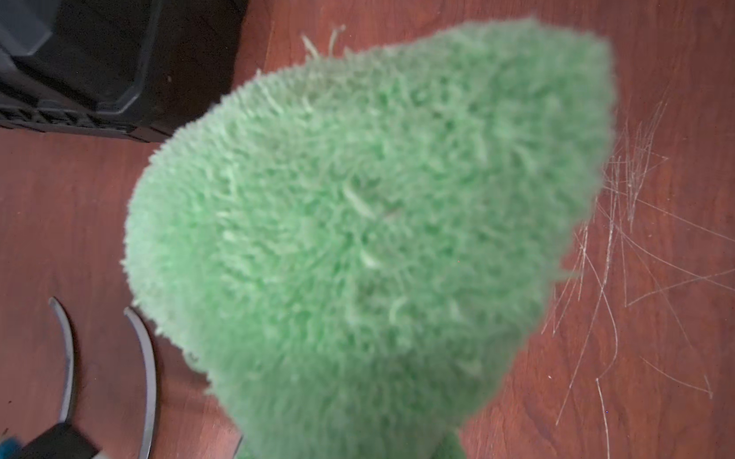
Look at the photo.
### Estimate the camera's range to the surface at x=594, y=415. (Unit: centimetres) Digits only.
24.6

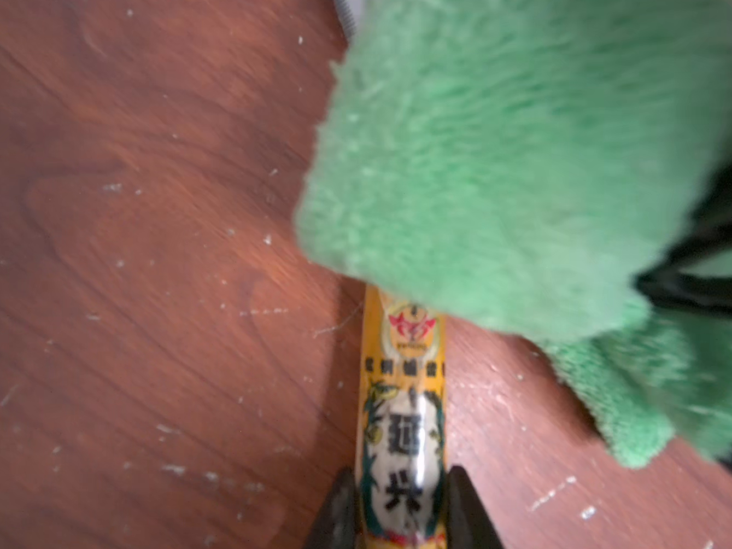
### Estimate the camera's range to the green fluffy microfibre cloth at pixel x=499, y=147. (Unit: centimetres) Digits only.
6.0

